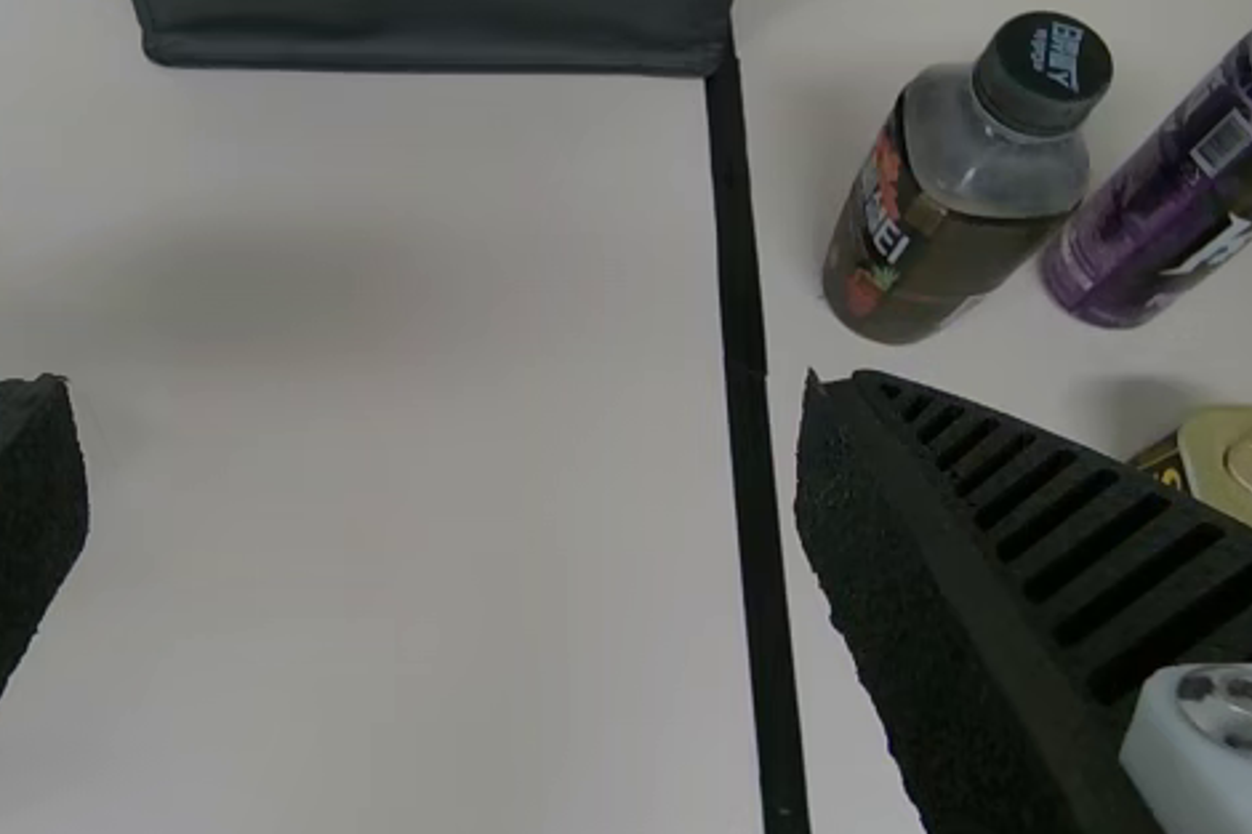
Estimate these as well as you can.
**Question:** If I put my fingers on the right side of the bottle near 973,171, from the camera's view, are they between the bottle near 973,171 and the black strip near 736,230?
Options: yes | no
**Answer:** no

**Question:** Pushing the bottle near 973,171 in a straight line until it touches the black strip: which way does the bottle near 973,171 travel in the camera's view, right or left?
Options: left | right
**Answer:** left

**Question:** If someone blew on the small tin near 1245,459 from the side facing away from the middle of the photo, which way would it drift in the image, right or left?
Options: right | left
**Answer:** left

